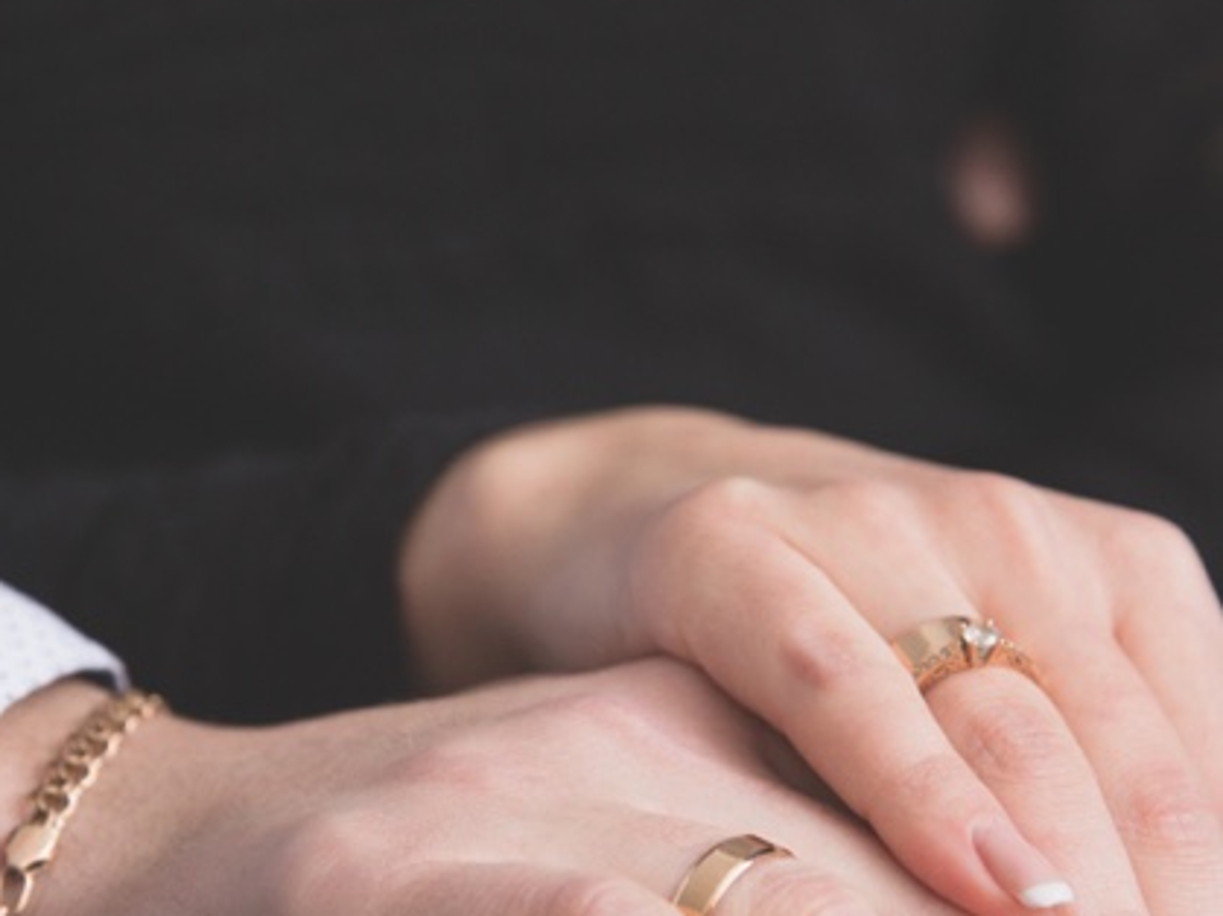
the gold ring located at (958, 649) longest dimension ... 2 cm.
